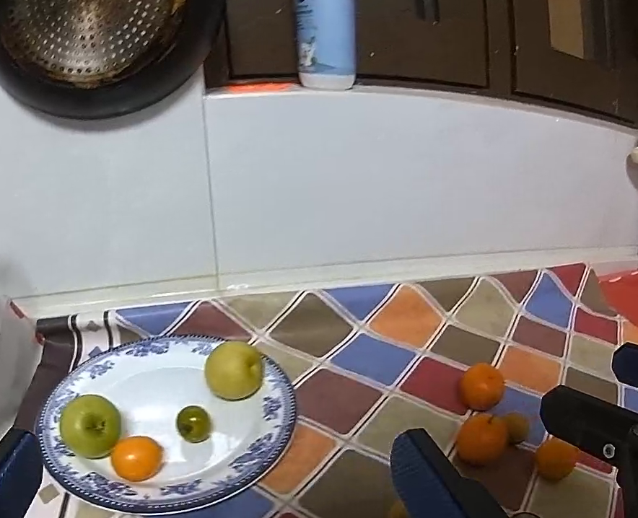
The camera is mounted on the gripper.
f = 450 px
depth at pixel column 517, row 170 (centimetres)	52.1
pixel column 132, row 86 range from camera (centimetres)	34.1
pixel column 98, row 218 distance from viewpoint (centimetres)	40.2
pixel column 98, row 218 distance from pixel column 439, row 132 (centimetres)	37.5
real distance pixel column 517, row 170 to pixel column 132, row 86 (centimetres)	44.9
